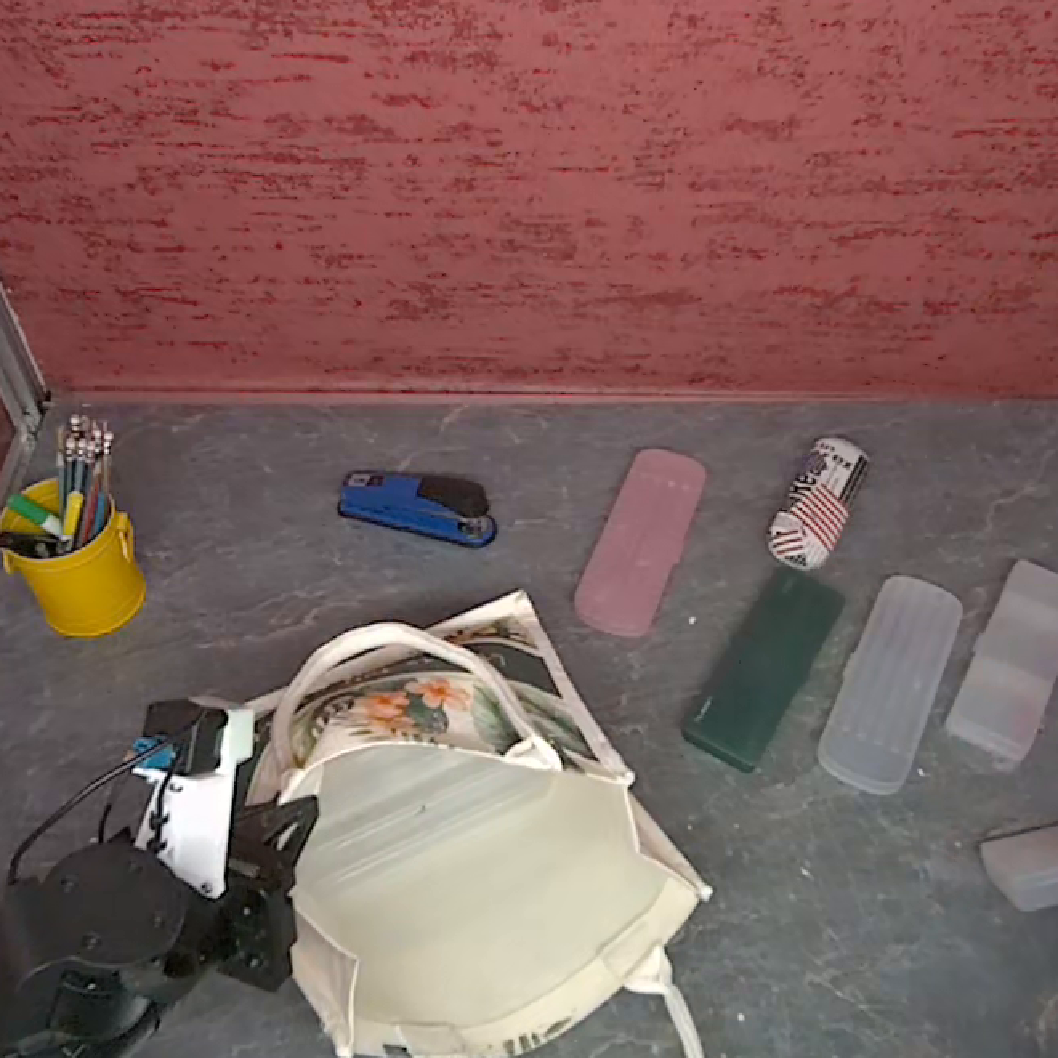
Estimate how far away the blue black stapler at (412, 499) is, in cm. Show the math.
Real span ≈ 15.8 cm
Edges: (334, 484), (491, 514)
Span in the image = √((491 − 334)² + (514 − 484)²) = 160 px
Focal length ≈ 1160 px
Depth = focal length × real span ÷ span in the image = 1160 × 15.8 ÷ 160 = 114.5 cm
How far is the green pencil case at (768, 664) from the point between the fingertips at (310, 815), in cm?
49.9
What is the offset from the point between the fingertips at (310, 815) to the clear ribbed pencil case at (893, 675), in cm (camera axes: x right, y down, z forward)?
44.5, -3.1, 34.8
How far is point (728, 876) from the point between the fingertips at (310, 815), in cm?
39.2
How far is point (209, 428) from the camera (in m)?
1.21
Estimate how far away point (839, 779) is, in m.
0.96
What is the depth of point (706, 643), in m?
1.05
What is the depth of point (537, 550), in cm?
111.5
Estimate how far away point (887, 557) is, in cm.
111.7
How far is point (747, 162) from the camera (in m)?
1.03
